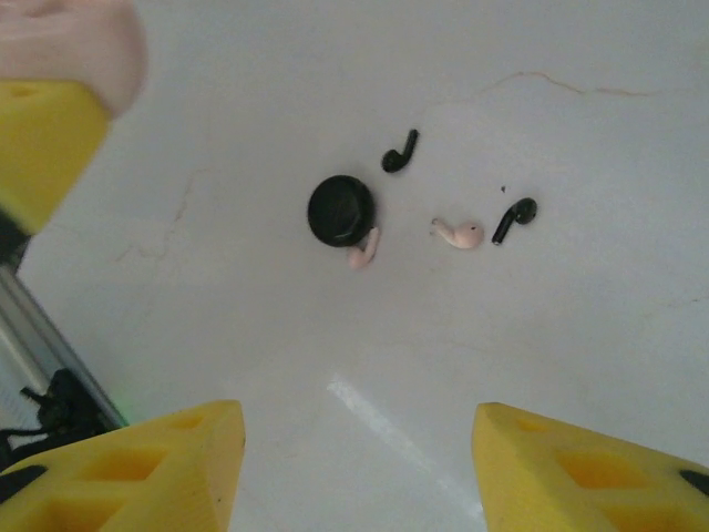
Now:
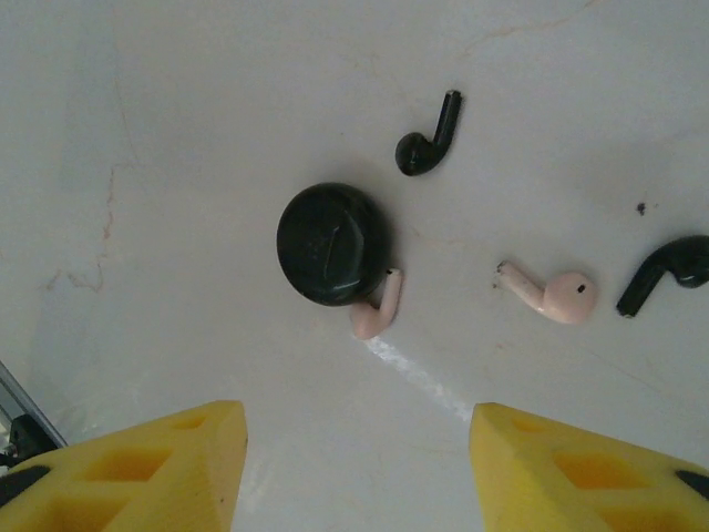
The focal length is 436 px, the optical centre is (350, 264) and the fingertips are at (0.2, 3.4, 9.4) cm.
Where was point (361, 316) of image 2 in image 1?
[353, 255]
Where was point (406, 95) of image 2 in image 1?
[389, 131]
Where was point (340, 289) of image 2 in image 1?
[342, 236]
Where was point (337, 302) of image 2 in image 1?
[340, 243]
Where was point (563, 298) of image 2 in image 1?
[464, 234]
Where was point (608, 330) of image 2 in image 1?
[488, 253]
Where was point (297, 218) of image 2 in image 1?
[321, 194]
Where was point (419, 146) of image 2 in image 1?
[394, 156]
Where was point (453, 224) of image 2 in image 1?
[410, 200]
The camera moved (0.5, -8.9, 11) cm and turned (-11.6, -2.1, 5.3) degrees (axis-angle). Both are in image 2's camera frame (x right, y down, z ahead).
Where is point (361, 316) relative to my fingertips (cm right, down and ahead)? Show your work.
Match in image 1: (353, 255)
Lens distortion: small
With the camera's turn undone = (353, 255) rotated by (11.6, 2.1, -5.3) degrees = (364, 164)
Parallax in y = 164 - 316 = -152 px
Pixels from centre = 164 - 264 = -100 px
Depth = (focal length × move down - pixels from centre × move ahead) / parallax = (436 × (-8.9) - (-100) × 11) / (-152) = (-3880.4 - (-1100)) / (-152) = -2780.4 / (-152) = 18.3 cm
Right of the camera = (x - centre x) × depth / focal length = (361 - 350) × 18.3 / 436 = 0.5 cm
Down from the camera = (y - centre y) × depth / focal length = (316 - 264) × 18.3 / 436 = 2.2 cm
From the fingertips = (right, down, depth) - fingertips = (0.5, 2.2, 18.3) - (0.2, 3.4, 9.4) = (0.3, -1.2, 8.9) cm
Is that point where the fingertips would close? no
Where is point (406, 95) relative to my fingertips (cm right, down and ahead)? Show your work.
Match in image 1: (389, 131)
Lens distortion: small
With the camera's turn undone = (389, 131) rotated by (11.6, 2.1, -5.3) degrees = (391, 22)
Parallax in y = 22 - 95 = -73 px
Pixels from centre = 22 - 264 = -242 px
Depth = (focal length × move down - pixels from centre × move ahead) / parallax = (436 × (-8.9) - (-242) × 11) / (-73) = (-3880.4 - (-2662)) / (-73) = -1218.4 / (-73) = 16.7 cm
Right of the camera = (x - centre x) × depth / focal length = (406 - 350) × 16.7 / 436 = 2.1 cm
Down from the camera = (y - centre y) × depth / focal length = (95 - 264) × 16.7 / 436 = -6.5 cm
From the fingertips = (right, down, depth) - fingertips = (2.1, -6.5, 16.7) - (0.2, 3.4, 9.4) = (1.9, -9.9, 7.3) cm
Is that point where the fingertips would close? no
